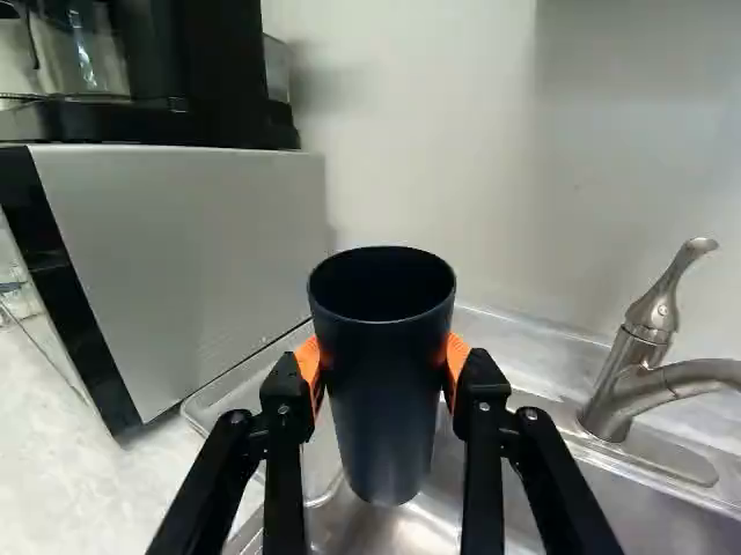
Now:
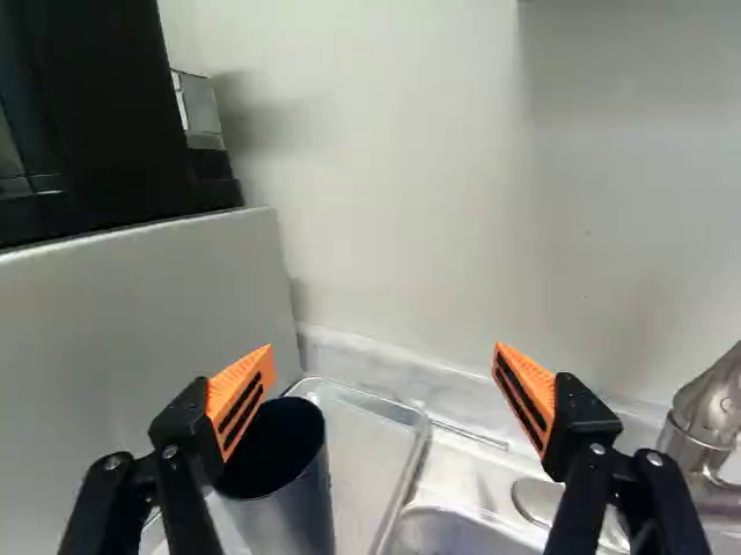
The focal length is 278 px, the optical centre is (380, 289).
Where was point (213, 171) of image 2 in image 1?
[282, 119]
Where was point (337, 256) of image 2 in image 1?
[369, 205]
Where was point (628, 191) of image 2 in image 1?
[611, 154]
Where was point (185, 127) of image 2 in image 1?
[267, 80]
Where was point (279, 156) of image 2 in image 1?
[329, 115]
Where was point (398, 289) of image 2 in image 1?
[418, 236]
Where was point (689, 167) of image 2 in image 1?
[661, 136]
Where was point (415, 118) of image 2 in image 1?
[447, 87]
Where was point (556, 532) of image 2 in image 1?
on the gripper
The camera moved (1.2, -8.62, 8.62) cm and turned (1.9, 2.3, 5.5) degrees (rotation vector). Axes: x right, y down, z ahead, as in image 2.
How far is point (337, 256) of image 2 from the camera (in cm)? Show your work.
In image 1: (369, 205)
Lens distortion: small
Corrected for the turn = (369, 205) rotated by (-1.9, -2.3, -5.5) degrees = (350, 217)
Disparity in y = 217 − 256 = -39 px
Pixels from centre = 217 − 289 = -72 px
Depth = (focal length × move down − pixels from centre × move ahead) / disparity = (278 × (-8.62) − (-72) × 8.62) / (-39) = (-2396.36 − (-620.64)) / (-39) = -1775.72 / (-39) = 45.5 cm
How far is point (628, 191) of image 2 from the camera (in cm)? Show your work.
In image 1: (611, 154)
Lens distortion: small
Corrected for the turn = (611, 154) rotated by (-1.9, -2.3, -5.5) degrees = (577, 149)
Disparity in x = 577 − 628 = -51 px
Pixels from centre = 577 − 380 = 197 px
Depth = (focal length × move right − pixels from centre × move ahead) / disparity = (278 × 1.2 − 197 × 8.62) / (-51) = (333.6 − 1698.14) / (-51) = -1364.54 / (-51) = 26.8 cm
